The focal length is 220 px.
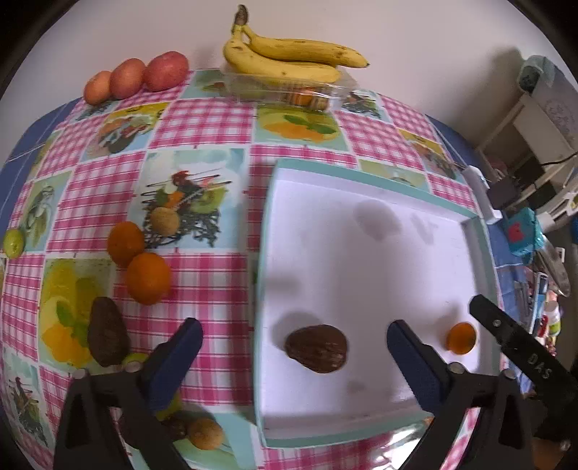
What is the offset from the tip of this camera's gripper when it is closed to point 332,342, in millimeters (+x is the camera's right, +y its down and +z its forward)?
(27, 25, 9)

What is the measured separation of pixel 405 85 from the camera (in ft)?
1.083

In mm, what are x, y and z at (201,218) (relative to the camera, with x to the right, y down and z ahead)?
(-81, -32, 184)

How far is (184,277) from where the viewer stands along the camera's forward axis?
0.163 meters

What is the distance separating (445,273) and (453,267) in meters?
0.024

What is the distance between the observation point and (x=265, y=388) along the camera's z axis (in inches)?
5.62

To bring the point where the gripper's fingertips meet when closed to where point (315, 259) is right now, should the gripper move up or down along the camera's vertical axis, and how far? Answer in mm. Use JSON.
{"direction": "up", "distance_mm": 31}

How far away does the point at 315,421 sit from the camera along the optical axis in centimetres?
14.0

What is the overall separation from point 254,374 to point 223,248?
4.01 inches

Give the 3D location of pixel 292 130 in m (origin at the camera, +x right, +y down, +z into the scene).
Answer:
(0.000, -0.150, 0.240)

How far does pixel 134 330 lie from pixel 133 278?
0.157 ft

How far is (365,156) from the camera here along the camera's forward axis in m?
0.245

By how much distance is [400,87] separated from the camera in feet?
1.107

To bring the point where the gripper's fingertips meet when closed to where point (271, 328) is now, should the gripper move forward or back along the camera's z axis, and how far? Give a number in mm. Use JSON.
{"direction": "forward", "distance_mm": 30}

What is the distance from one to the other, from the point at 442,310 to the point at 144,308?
288 mm

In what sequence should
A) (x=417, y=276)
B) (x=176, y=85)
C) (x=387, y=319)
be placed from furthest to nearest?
(x=176, y=85), (x=417, y=276), (x=387, y=319)

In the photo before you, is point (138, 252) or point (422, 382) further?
point (138, 252)

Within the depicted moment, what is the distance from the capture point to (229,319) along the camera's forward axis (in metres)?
0.159

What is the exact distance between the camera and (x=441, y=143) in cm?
34.4

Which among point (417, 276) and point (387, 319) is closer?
point (387, 319)

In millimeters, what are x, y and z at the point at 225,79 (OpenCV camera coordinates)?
(-88, -227, 213)

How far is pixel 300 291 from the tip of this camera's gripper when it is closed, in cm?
4.5

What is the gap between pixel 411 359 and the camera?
0.076m

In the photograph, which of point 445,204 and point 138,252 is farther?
point 445,204

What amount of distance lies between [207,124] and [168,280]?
0.192 m

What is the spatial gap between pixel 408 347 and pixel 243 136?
0.806 ft

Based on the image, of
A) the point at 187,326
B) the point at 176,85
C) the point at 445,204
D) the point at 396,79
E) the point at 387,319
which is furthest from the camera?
the point at 396,79
